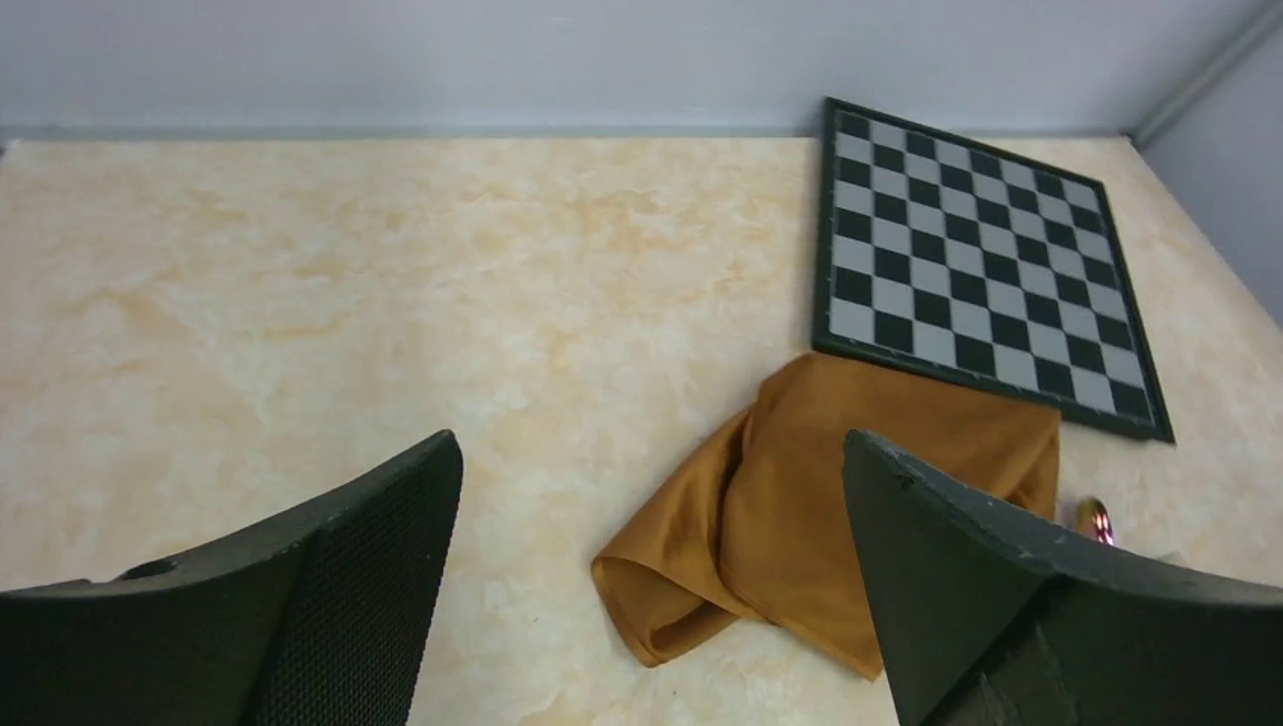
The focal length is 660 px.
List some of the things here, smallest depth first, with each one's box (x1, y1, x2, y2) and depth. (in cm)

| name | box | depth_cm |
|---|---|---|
| brown cloth | [592, 354, 1059, 679] | 40.5 |
| black and white checkerboard | [812, 100, 1174, 442] | 58.4 |

